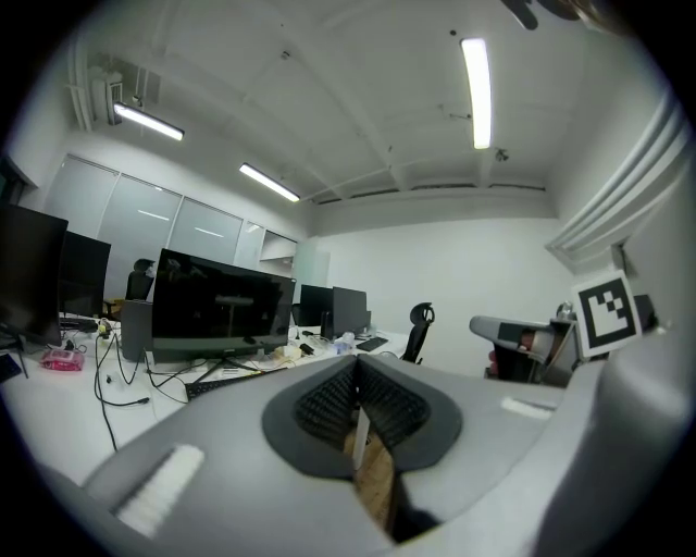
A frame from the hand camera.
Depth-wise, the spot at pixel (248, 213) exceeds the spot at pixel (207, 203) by 0.7 m.
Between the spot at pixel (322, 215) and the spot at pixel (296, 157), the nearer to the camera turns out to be the spot at pixel (296, 157).
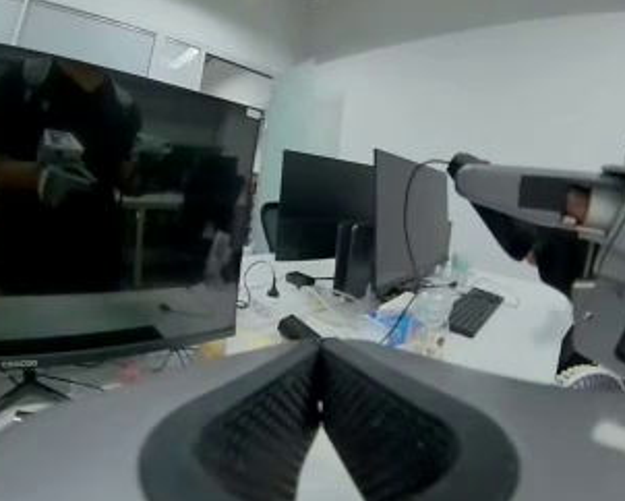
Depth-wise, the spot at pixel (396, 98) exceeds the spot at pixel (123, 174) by 2.2 m.
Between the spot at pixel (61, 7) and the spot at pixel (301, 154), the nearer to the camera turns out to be the spot at pixel (301, 154).
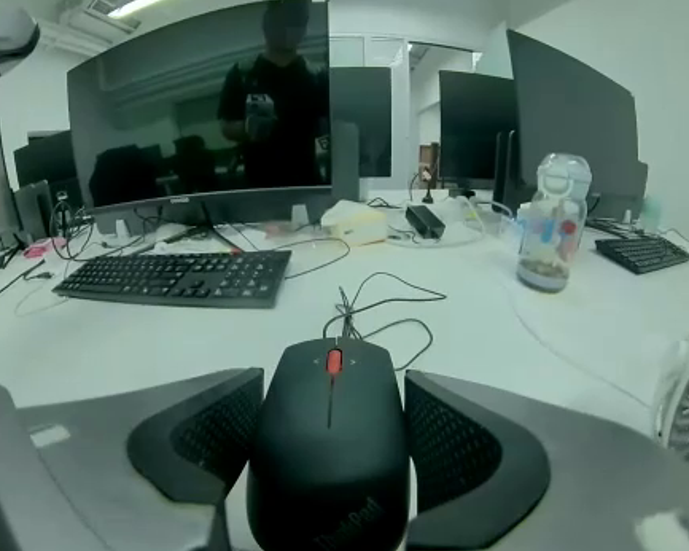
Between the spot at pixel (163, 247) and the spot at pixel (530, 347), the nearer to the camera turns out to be the spot at pixel (530, 347).
